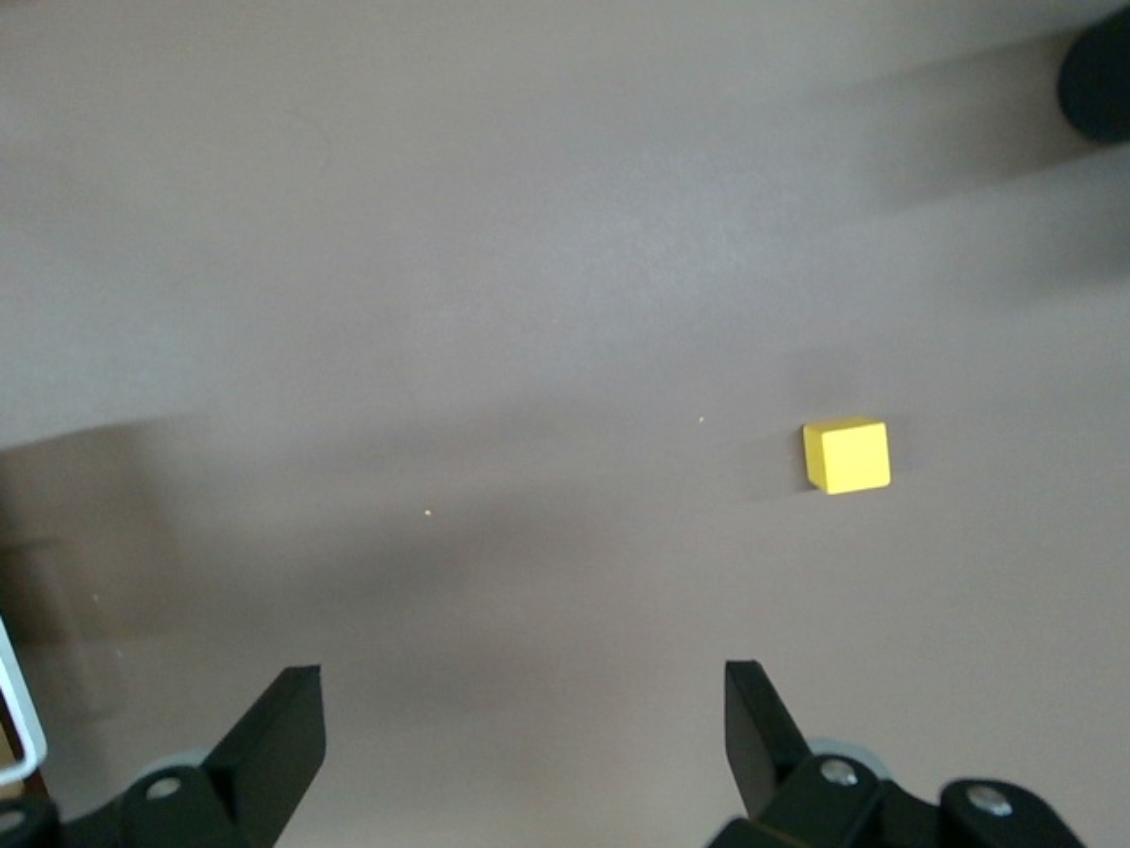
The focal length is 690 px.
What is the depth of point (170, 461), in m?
0.59
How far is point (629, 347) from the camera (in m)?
0.57
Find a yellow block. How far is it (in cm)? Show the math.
Location: (848, 456)
Edges: (804, 460), (888, 451)
Size in the image = √((888 - 804)² + (460 - 451)²) = 84 px
True size ≈ 6.6 cm
Depth = focal length × true size / size in the image = 690 × 6.6 / 84 = 54.2 cm
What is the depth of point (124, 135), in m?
0.55
